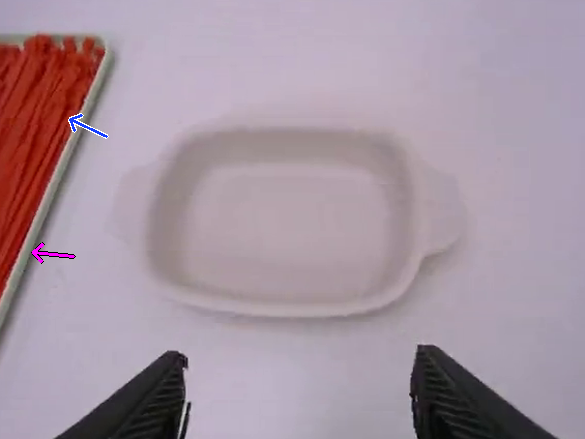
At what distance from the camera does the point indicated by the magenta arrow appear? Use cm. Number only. 33
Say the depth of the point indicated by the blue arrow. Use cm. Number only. 37
